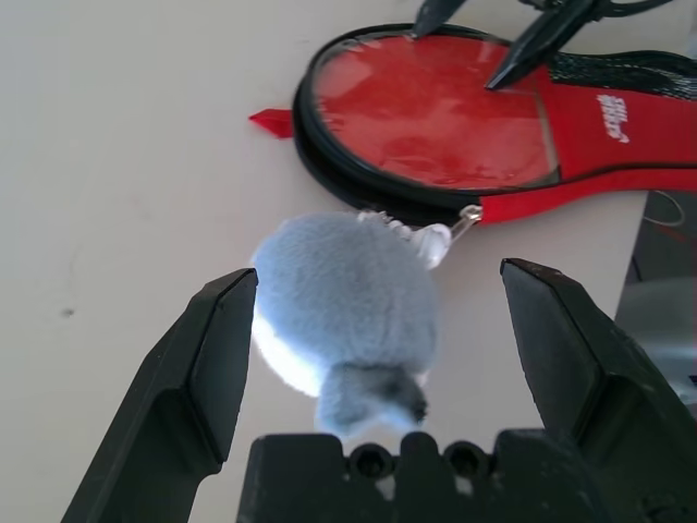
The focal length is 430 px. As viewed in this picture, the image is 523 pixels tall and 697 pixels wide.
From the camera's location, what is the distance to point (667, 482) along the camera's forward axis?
0.064 meters

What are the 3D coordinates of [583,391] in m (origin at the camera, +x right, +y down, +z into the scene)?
(0.043, 0.024, 0.079)

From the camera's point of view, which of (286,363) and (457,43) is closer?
(286,363)

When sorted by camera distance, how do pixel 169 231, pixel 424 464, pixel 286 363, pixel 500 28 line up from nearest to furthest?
pixel 424 464 → pixel 286 363 → pixel 169 231 → pixel 500 28

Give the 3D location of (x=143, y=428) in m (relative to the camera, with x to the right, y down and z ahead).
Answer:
(-0.034, 0.027, 0.069)

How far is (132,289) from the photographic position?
0.768 feet

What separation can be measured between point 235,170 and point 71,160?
0.107 meters

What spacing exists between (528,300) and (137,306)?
0.200 m

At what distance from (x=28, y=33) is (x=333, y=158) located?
288 mm

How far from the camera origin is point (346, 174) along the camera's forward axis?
262mm

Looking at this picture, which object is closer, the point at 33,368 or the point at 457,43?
the point at 33,368

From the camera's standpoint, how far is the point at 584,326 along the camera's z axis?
0.084 meters

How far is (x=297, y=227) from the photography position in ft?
0.612

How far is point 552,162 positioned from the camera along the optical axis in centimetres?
26.9

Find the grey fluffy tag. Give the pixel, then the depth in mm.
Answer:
(350, 294), 165 mm

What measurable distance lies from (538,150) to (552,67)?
8.0 centimetres

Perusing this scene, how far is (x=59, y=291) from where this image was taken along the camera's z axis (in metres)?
0.230

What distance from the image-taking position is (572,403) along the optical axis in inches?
3.26
